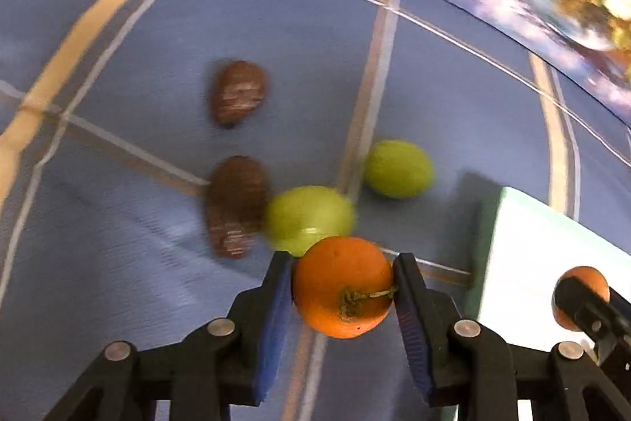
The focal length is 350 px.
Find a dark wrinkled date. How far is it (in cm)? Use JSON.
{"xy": [239, 86], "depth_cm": 20.7}
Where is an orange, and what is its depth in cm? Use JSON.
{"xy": [344, 280], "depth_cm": 10.0}
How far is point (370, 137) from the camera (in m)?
0.25
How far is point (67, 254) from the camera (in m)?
0.15
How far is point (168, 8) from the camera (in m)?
0.24
